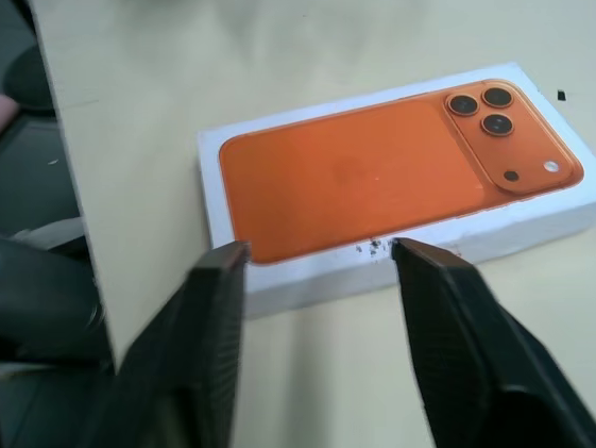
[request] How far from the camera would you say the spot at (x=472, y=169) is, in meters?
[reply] That's 0.182 meters.
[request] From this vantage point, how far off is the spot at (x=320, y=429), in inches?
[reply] Approximately 6.2 inches.
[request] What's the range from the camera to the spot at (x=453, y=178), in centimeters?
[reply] Roughly 18.0 centimeters.
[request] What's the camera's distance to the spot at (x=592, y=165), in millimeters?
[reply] 180 millimeters from the camera.
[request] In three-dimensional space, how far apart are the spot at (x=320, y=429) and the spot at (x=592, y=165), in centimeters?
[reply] Roughly 15.9 centimeters in a straight line.
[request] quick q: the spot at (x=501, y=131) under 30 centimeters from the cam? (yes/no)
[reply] yes
